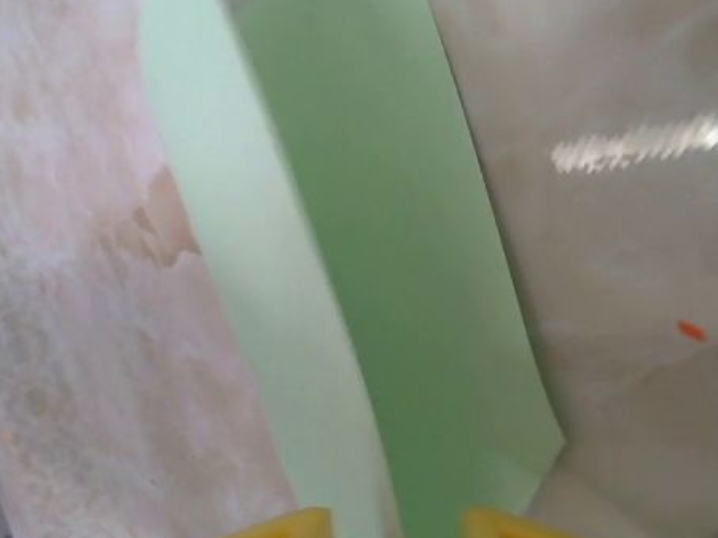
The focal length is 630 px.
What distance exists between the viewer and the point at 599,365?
94mm

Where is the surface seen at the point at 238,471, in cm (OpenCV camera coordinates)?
(-3.8, 6.4, 19.6)

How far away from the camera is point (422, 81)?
0.10 metres

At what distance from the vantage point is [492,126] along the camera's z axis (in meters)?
0.10

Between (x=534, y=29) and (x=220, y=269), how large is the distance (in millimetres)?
103

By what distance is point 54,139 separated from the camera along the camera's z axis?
0.23 m

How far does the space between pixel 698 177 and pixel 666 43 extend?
0.02 metres

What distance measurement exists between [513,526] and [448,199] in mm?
51

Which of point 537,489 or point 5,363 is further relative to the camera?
point 5,363

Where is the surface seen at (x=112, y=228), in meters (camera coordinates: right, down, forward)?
(-0.083, -0.014, 0.218)

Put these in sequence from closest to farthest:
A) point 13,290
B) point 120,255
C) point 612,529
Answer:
1. point 612,529
2. point 120,255
3. point 13,290

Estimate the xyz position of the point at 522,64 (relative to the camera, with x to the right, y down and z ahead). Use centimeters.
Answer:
(2.4, -3.0, 9.2)

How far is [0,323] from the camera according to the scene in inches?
14.98

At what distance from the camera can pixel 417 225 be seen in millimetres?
105

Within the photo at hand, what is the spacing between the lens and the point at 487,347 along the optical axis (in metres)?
0.10

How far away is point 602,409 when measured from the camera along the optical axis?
0.312 ft

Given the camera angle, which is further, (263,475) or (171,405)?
(171,405)

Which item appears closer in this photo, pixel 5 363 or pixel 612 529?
pixel 612 529

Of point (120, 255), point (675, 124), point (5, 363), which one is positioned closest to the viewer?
point (675, 124)

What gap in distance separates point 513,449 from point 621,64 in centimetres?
6.3

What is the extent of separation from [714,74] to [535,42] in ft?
0.08

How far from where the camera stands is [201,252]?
17.6 cm

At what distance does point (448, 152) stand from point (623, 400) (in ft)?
0.16
